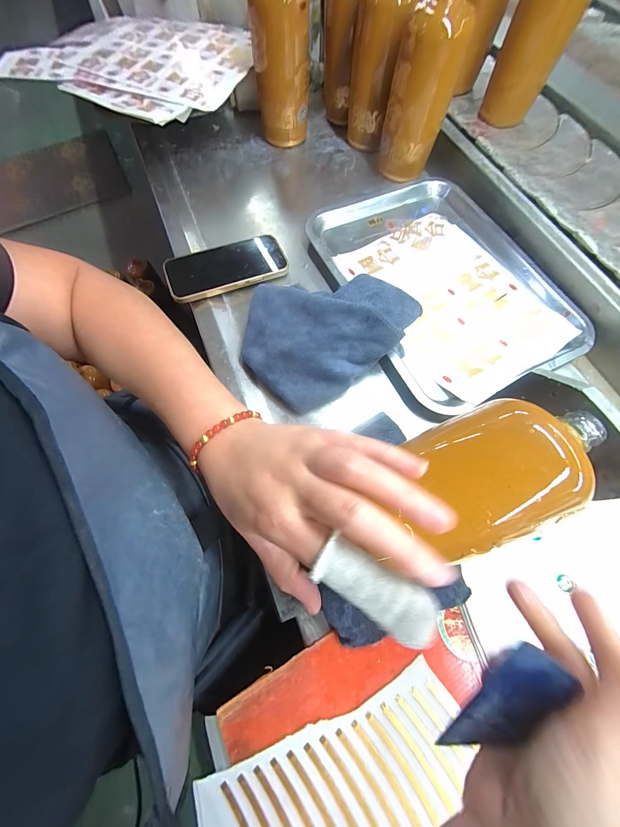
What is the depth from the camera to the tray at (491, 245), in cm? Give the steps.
Edges: (306, 225), (592, 344)
Actual size across the line of sight: about 42.4 cm
Size in the image = sqrt((592 - 306)^2 + (344 - 225)^2) = 310 px
Focal length: about 280 px
Depth = focal length * actual size / size in the image = 280 * 42.4 / 310 = 38.3 cm
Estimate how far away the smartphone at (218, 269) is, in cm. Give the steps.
Edges: (167, 284), (284, 254)
Actual size across the line of sight: about 16.3 cm
Size in the image = sqrt((284 - 167)^2 + (284 - 254)^2) = 121 px
Depth = focal length * actual size / size in the image = 280 * 16.3 / 121 = 37.7 cm
